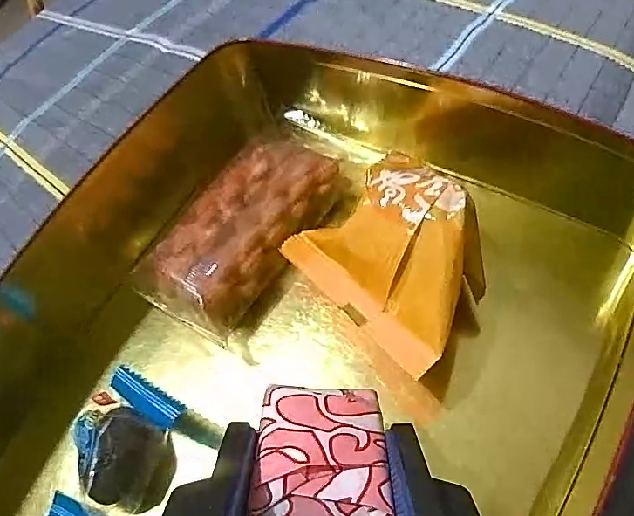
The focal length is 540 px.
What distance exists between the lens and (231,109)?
21.2 cm

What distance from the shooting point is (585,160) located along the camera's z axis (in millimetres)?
152

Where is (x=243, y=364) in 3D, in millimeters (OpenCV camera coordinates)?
(-24, 35, 175)

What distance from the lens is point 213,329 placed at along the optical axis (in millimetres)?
177

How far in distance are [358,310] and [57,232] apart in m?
0.103

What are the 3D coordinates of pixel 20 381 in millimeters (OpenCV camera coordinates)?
(-108, 43, 171)

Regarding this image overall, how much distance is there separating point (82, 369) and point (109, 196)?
6.5cm

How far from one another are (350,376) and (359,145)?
3.72 inches

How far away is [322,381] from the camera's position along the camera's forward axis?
167 mm

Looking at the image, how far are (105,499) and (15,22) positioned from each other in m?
2.722

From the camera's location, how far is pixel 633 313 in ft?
0.513

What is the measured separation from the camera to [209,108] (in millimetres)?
204

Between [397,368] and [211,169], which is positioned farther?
[211,169]

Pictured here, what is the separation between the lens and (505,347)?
161mm

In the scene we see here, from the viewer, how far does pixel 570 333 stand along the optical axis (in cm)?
15.9

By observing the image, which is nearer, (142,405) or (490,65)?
(142,405)

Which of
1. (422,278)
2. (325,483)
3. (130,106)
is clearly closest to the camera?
(325,483)

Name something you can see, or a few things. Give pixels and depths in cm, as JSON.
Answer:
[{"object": "blue candy", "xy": [127, 458], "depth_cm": 14.5}, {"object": "pink patterned packet", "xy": [323, 493], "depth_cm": 9.8}, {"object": "tin", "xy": [558, 335], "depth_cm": 15.9}]
